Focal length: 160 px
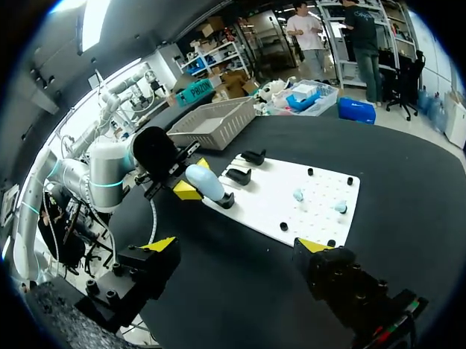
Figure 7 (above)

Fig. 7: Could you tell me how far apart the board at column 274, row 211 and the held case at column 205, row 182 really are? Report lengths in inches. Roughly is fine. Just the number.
6

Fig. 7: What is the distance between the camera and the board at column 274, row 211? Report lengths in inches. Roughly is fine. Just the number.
10

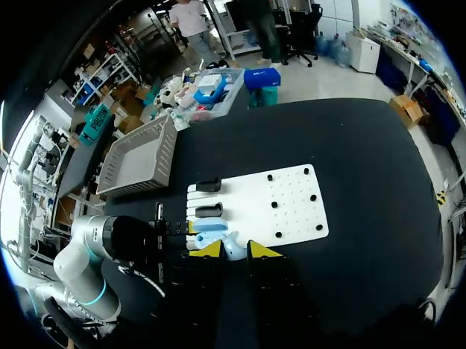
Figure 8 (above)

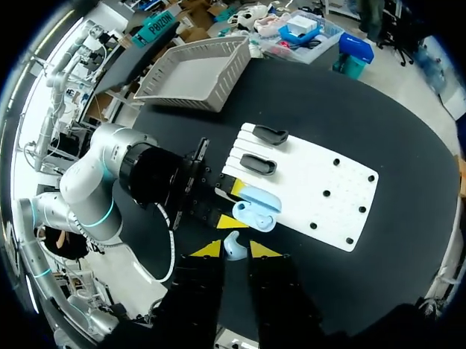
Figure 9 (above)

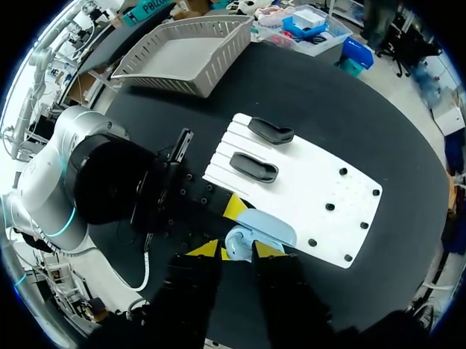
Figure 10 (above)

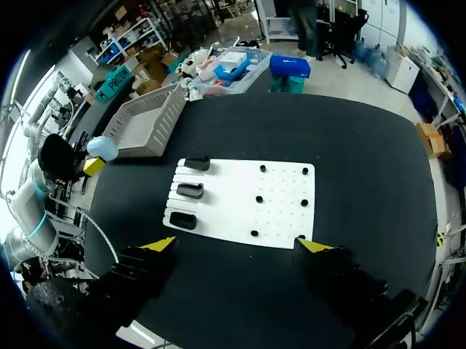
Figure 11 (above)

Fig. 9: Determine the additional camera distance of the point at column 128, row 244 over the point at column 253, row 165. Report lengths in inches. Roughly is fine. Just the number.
5

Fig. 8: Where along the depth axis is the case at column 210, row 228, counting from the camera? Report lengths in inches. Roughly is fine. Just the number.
8

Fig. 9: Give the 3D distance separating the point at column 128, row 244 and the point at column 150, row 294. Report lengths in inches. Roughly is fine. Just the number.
49

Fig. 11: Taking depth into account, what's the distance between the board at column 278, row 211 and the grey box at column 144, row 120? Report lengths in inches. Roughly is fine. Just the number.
22

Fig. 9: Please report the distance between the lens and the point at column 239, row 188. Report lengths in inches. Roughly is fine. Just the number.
7

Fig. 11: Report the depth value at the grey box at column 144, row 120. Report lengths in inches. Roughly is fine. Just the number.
20

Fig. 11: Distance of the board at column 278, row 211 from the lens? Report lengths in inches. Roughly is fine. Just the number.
10

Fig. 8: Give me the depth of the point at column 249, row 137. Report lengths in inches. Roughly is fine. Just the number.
16

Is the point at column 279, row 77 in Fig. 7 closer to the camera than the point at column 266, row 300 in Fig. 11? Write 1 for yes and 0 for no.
0

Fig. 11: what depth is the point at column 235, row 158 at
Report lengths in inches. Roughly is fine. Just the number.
13

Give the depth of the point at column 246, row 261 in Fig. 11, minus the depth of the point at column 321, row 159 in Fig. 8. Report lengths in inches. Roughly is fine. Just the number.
-3

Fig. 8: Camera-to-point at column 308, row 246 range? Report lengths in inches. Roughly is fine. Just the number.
10

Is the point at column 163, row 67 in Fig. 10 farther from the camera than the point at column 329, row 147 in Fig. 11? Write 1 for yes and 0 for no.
1

